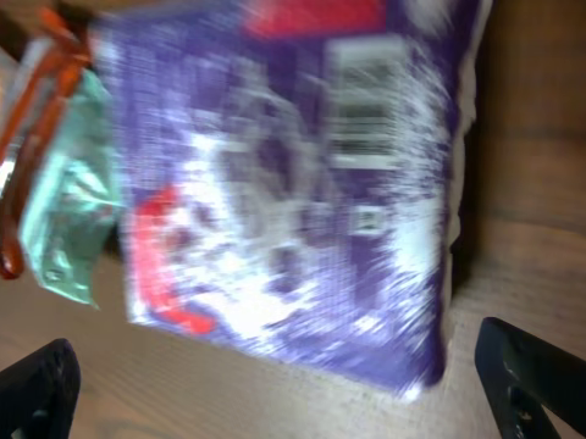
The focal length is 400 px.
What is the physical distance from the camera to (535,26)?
133mm

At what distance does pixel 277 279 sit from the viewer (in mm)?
127

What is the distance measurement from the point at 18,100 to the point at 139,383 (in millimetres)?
198

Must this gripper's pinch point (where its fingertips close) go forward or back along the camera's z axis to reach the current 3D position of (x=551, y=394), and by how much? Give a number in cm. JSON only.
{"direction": "back", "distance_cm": 2.1}

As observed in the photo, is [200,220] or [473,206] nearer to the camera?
[200,220]

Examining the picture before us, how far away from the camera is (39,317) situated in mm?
310

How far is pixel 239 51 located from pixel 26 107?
157 millimetres

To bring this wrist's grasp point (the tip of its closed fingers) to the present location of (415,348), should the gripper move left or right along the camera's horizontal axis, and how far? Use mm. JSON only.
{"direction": "right", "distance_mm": 43}

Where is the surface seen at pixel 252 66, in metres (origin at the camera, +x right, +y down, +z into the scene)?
(-0.012, -0.045, 0.115)

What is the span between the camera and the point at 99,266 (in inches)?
10.21

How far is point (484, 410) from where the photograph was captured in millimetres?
172

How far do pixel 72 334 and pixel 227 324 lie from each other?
0.712 ft

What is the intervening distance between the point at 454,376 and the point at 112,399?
0.25 meters

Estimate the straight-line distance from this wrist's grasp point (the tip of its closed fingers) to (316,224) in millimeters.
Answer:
41

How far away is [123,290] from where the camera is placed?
0.25 m

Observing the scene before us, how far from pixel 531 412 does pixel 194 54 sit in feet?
0.42

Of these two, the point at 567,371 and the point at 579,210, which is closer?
the point at 567,371

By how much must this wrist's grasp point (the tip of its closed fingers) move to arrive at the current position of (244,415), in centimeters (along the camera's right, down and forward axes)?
(-2.2, 8.3, 14.1)

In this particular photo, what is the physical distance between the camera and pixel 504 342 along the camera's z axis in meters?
0.09

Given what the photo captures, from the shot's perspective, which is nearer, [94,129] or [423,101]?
[423,101]

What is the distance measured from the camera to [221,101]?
0.12 metres

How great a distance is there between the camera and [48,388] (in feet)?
0.26

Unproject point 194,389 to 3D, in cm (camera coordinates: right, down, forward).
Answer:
(-6.3, 10.9, 24.8)

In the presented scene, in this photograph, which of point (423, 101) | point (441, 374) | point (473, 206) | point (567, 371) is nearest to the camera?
point (567, 371)

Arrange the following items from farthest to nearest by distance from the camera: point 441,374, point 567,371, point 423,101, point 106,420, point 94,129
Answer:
point 106,420
point 94,129
point 441,374
point 423,101
point 567,371

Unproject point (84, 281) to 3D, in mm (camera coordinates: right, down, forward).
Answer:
(-121, 36, 221)

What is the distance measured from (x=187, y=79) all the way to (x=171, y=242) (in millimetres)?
57
